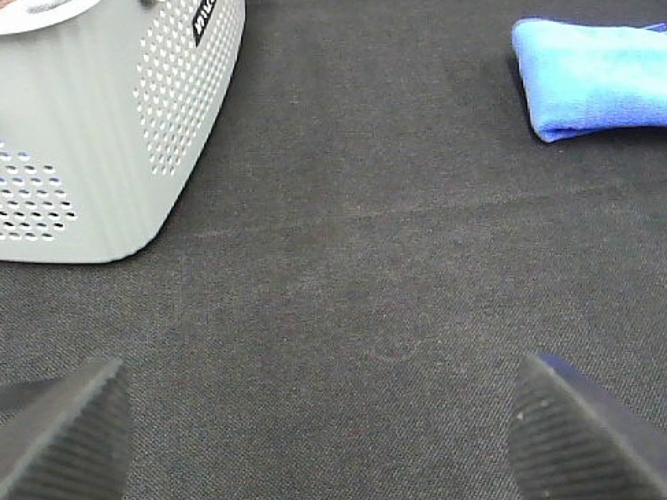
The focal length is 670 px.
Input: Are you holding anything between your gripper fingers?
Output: No, there is nothing between my gripper fingers.
Input: Has the towel at (630, 76) got more than 8 in of space between it and the camera?
Output: Yes
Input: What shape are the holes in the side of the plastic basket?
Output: The holes are small and round.
Input: Quick check: how far is the spot at (497, 373) from the towel at (630, 76)?
Output: 10.3 in
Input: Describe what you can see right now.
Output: A light grey plastic basket with holes is at the upper left and a folded blue towel is at the upper right, both on a dark cloth surface, with my ridged grey gripper fingers at the bottom corners.
